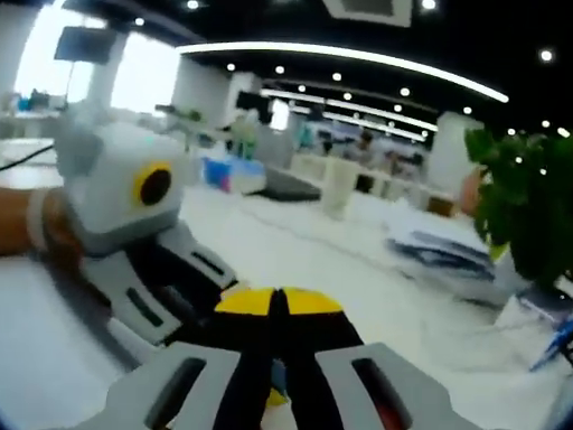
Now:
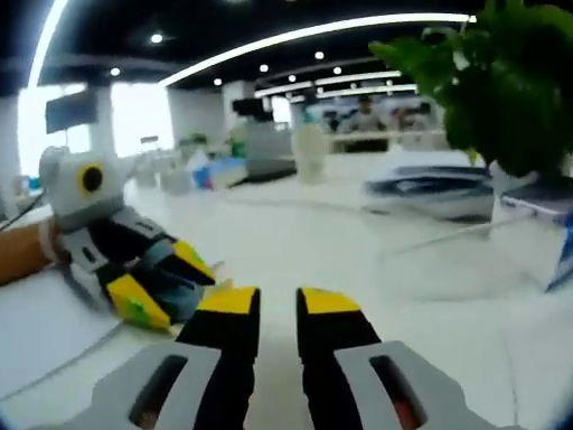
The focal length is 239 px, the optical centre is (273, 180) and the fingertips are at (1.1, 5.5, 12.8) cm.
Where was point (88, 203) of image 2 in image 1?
[137, 217]
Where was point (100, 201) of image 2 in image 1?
[152, 216]
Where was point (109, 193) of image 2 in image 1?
[166, 206]
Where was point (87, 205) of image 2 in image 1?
[134, 220]
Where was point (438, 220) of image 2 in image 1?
[459, 299]
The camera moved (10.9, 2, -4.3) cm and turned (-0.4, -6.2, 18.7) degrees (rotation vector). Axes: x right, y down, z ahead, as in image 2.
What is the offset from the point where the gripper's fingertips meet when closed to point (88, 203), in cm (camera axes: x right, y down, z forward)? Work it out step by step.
Match in image 1: (137, 217)
Lens distortion: too large to triangulate
Depth by eye ≈ 16.2 cm
Right of the camera ≈ -16.2 cm
Down from the camera ≈ 2.0 cm
From the fingertips = (right, down, depth) - fingertips = (-16.2, 2.0, 16.2) - (1.1, 5.5, 12.8) = (-17.3, -3.5, 3.4) cm
Between the fingers? no
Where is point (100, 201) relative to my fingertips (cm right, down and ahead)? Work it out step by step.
Match in image 1: (152, 216)
Lens distortion: too large to triangulate
Depth by eye ≈ 17.3 cm
Right of the camera ≈ -15.7 cm
Down from the camera ≈ 1.9 cm
From the fingertips = (right, down, depth) - fingertips = (-15.7, 1.9, 17.3) - (1.1, 5.5, 12.8) = (-16.8, -3.6, 4.5) cm
Between the fingers? no
